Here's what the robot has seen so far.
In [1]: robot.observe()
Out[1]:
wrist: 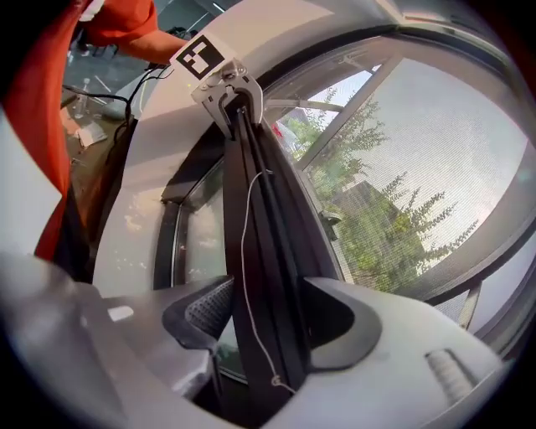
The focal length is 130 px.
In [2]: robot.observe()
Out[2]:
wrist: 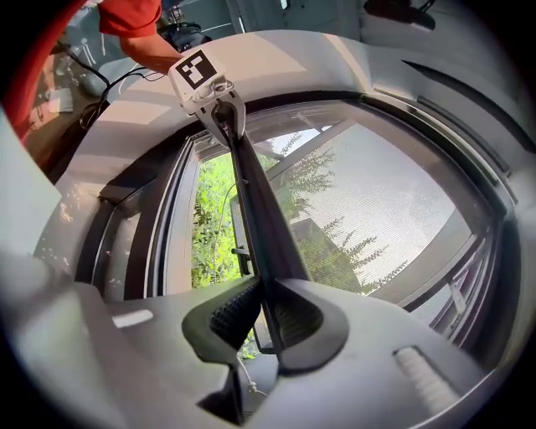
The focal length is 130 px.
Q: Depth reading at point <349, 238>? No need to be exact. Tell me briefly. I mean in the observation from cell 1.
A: Looking through the camera, point <349, 238> is about 39 cm away.
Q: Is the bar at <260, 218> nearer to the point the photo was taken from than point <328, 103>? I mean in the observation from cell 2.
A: yes
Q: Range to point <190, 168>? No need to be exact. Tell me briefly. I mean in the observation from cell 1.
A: Point <190, 168> appears at a camera distance of 50 cm.
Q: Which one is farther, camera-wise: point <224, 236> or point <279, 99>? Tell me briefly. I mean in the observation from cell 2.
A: Of point <224, 236> and point <279, 99>, the one with the larger depth is point <224, 236>.
